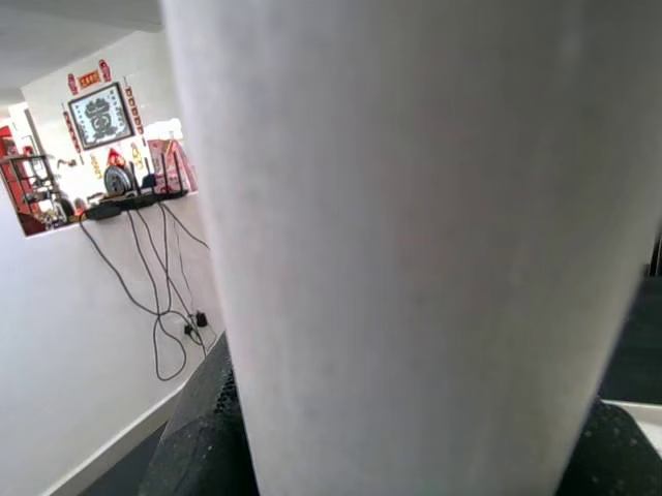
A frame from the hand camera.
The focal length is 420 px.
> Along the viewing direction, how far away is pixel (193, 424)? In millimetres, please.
It's roughly 64 mm from the lens.
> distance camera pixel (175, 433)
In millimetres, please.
Depth: 64 mm.
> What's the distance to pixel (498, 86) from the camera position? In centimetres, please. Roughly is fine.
About 4 cm from the camera.
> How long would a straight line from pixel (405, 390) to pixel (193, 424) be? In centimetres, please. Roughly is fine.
My estimate is 3 cm.
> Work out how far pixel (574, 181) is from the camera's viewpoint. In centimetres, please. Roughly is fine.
4 cm from the camera.
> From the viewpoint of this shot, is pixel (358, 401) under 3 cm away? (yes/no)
no
